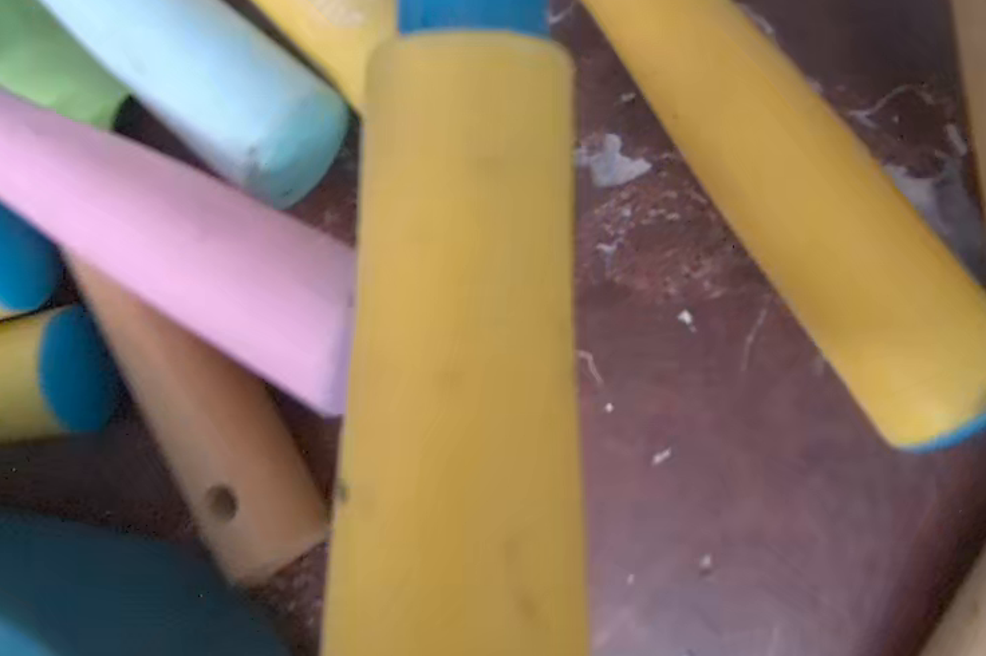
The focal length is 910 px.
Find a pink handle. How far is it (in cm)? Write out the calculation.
Pixel: (190, 244)
Edge pixels: (111, 277), (181, 162)
Apparent span = √((181 - 111)² + (277 - 162)²) = 135 px
Physical span ≈ 2.3 cm
Depth = focal length × physical span / apparent span = 910 × 2.3 / 135 = 15.5 cm
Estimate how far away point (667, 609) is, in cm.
17.5
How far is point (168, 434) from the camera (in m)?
0.178
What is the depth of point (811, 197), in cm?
14.1
